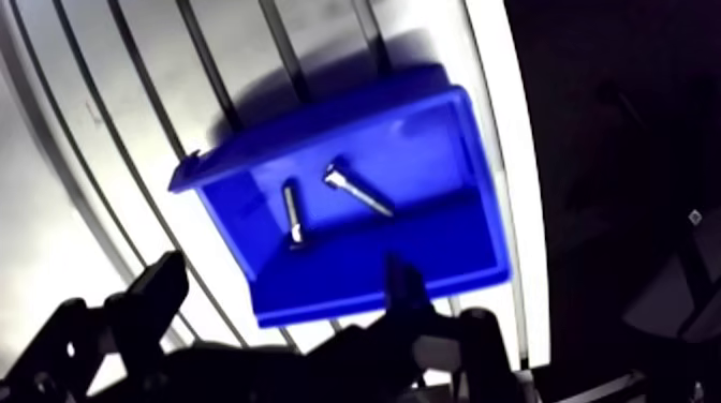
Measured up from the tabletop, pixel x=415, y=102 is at 7.3 cm.
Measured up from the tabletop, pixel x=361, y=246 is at 2.6 cm.
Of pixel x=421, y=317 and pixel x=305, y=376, pixel x=421, y=317 is lower.
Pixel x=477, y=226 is 3.5 cm above the tabletop.
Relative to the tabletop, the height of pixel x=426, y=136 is 0.0 cm.
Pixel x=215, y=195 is 3.3 cm above the tabletop.
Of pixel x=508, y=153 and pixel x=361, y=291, pixel x=361, y=291 is higher.
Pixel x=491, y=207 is 7.2 cm above the tabletop.
